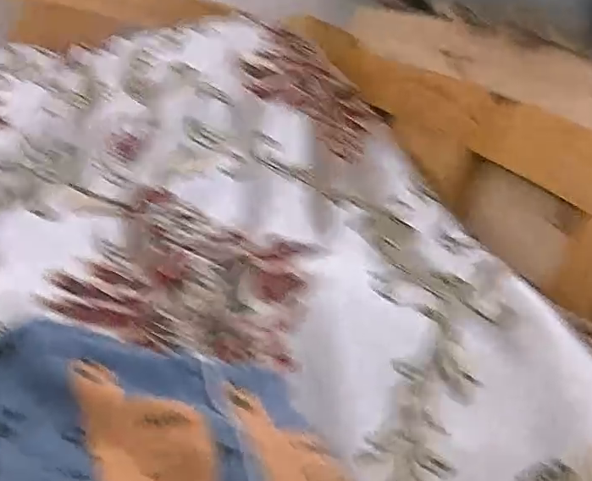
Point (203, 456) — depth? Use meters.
0.202 m
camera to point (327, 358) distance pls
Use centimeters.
26.5 cm
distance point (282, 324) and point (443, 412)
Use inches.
3.6 in
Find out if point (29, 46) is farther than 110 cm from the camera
No
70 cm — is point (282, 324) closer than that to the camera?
Yes
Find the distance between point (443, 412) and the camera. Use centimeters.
22.8 cm
